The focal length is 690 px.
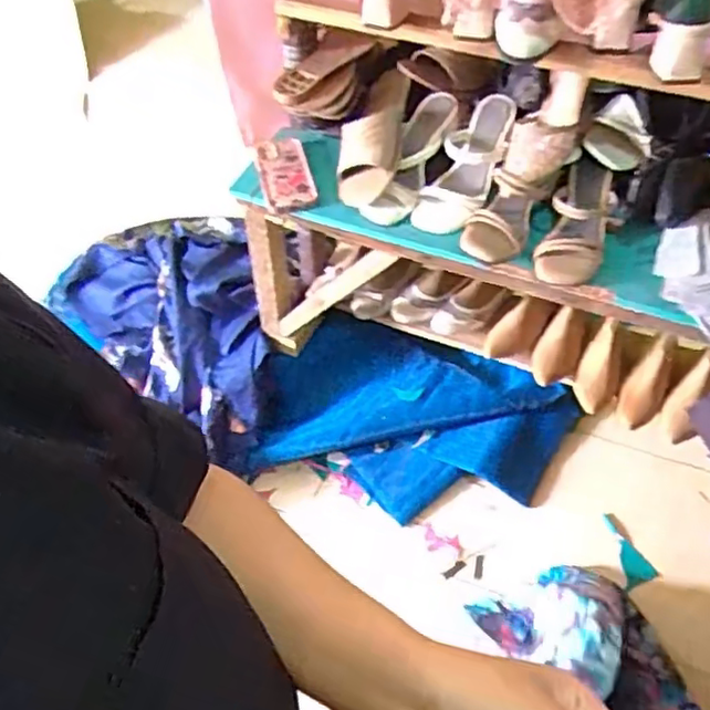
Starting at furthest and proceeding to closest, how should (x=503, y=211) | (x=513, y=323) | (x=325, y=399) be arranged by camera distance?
(x=325, y=399) > (x=513, y=323) > (x=503, y=211)

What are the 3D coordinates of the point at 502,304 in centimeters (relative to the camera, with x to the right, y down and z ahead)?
(28.8, -9.8, 133.4)

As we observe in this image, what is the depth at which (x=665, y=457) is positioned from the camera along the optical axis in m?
1.416

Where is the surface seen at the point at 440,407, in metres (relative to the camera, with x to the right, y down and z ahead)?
(0.184, 0.113, 1.468)

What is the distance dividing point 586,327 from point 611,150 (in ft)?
1.213

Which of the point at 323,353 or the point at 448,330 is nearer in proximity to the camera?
the point at 448,330

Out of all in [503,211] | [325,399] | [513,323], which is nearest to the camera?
[503,211]

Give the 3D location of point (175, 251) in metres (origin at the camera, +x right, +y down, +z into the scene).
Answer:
(-0.436, -0.251, 1.663)

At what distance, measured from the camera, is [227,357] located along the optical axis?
1.493 meters

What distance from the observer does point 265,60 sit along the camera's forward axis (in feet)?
3.622

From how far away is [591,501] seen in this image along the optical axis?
54.42 inches

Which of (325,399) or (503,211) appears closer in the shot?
(503,211)

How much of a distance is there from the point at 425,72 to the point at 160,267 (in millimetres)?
833

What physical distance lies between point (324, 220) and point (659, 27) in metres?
0.506

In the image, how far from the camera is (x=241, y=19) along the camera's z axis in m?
1.069

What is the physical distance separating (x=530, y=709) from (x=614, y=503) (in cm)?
118.7

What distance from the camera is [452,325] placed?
137.0cm

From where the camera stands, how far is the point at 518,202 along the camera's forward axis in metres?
0.970

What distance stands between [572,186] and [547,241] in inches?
3.93

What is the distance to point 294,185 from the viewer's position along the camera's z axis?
1103 millimetres

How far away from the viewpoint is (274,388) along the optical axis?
1.529 metres

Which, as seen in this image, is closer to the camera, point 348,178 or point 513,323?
point 348,178

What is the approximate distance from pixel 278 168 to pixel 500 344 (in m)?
0.551
